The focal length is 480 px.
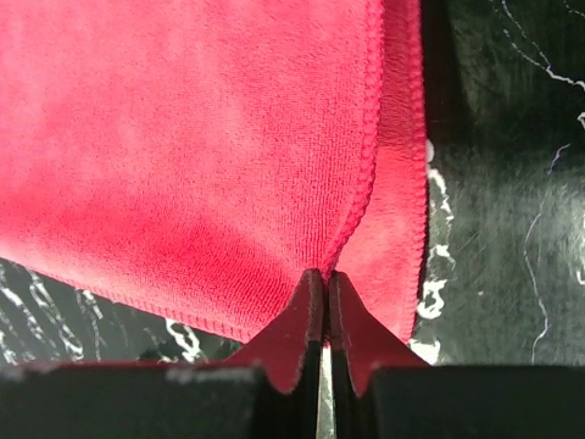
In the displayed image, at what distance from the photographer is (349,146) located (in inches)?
5.92

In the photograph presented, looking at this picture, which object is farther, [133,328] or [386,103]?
[133,328]

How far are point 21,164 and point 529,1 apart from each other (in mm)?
224

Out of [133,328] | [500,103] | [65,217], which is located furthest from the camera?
[133,328]

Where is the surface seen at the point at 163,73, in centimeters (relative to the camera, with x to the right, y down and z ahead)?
(-4.9, -5.6, 18.9)

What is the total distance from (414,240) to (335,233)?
0.156ft

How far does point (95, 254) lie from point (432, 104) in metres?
0.15

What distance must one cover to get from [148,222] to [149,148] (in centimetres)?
3.0

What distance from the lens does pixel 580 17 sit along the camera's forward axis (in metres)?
0.13

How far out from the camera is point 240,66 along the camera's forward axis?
0.556 feet

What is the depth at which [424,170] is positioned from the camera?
0.576ft

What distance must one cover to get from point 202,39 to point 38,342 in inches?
15.95

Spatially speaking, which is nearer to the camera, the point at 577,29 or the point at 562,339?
the point at 577,29

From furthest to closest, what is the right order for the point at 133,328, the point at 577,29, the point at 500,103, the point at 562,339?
the point at 133,328, the point at 562,339, the point at 500,103, the point at 577,29

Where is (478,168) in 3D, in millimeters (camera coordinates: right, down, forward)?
(69, -19, 171)

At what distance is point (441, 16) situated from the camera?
6.12 inches

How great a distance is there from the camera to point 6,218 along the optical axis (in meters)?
0.23

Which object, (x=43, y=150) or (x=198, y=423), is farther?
(x=43, y=150)

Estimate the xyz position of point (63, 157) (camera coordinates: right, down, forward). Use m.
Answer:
(-0.101, -0.027, 0.221)

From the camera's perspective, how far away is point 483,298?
0.19 meters

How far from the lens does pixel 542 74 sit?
0.481 ft

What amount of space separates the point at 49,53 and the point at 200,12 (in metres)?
0.09

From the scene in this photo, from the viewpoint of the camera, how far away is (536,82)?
148 mm
